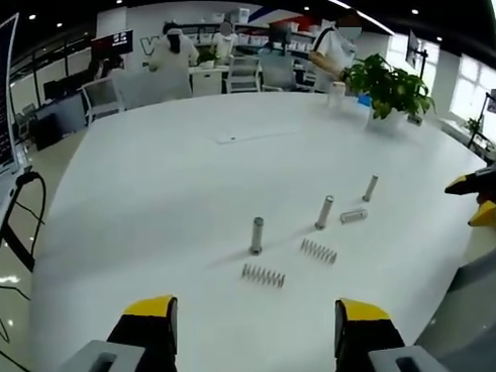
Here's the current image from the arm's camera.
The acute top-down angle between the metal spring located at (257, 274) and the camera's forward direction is 74°.
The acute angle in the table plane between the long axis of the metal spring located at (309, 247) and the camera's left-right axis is 36°.
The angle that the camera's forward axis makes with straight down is 54°.
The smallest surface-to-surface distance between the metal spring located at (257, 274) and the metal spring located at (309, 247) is 5 cm.
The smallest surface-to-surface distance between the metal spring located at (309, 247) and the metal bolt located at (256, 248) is 6 cm.
